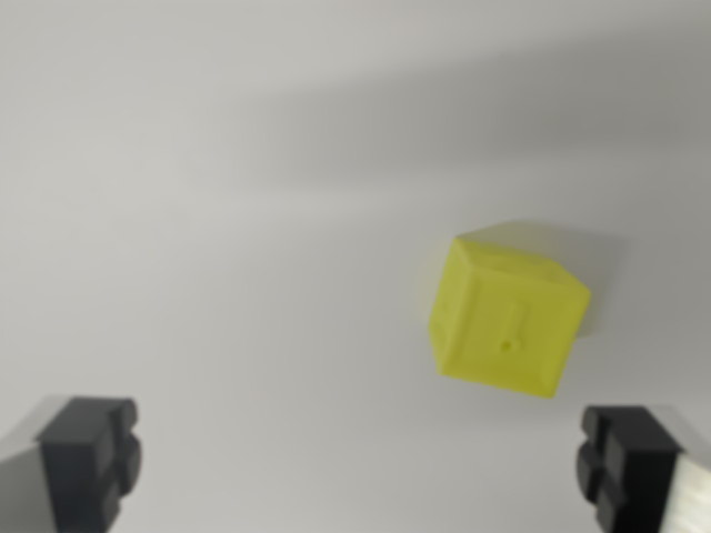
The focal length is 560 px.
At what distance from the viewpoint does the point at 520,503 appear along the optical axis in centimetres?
34.1

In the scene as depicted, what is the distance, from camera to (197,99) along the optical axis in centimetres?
26.9

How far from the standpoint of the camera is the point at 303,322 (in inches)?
11.98

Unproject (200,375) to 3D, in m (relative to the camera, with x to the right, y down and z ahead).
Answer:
(-0.091, 0.060, 0.313)

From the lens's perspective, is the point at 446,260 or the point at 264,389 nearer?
the point at 446,260

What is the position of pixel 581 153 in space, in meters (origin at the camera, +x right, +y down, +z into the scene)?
(0.107, -0.056, 0.278)

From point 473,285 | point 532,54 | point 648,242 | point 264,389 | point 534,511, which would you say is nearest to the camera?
point 473,285

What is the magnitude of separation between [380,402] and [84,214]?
185mm

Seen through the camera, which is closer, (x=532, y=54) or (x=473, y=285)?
(x=473, y=285)

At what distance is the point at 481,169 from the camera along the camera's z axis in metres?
0.280

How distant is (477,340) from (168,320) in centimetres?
16.4

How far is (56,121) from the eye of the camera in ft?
0.894

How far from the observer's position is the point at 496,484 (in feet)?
1.104

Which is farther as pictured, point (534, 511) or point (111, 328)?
point (534, 511)

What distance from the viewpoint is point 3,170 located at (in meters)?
0.279

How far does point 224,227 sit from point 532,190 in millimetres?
157

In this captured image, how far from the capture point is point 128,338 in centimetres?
30.6

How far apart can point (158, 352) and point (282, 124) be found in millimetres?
141

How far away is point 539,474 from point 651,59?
23.3cm

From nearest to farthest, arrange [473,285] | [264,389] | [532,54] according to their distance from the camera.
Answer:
[473,285] < [532,54] < [264,389]

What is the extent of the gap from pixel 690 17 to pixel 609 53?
0.039m

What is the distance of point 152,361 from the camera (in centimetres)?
31.0

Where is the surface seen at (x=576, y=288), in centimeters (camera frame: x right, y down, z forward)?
(9.2, 0.9, 24.5)
